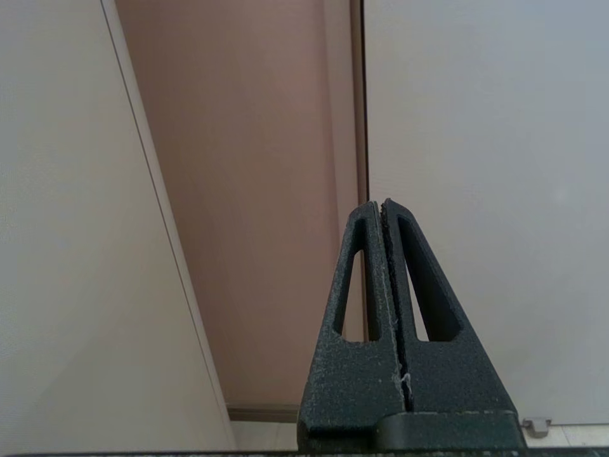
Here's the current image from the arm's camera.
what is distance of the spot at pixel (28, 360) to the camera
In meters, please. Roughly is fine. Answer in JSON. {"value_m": 0.35}
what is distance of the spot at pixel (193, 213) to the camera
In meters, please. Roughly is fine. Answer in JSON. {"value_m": 0.69}
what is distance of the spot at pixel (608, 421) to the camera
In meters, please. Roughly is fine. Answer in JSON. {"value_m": 0.73}
